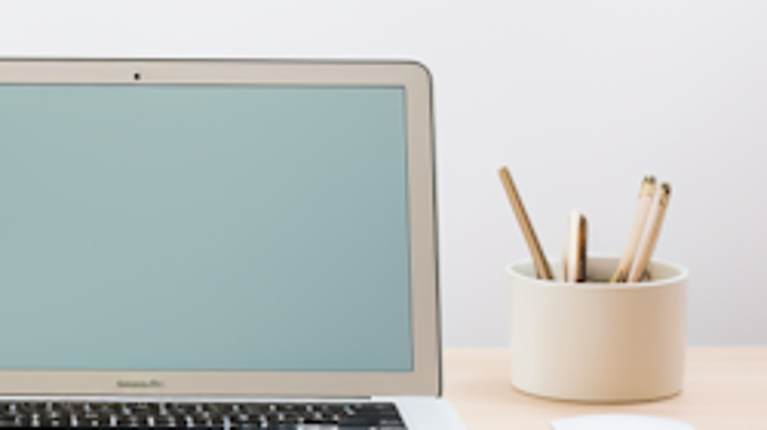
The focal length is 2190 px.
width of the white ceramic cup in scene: 4 inches
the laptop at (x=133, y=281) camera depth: 47 inches
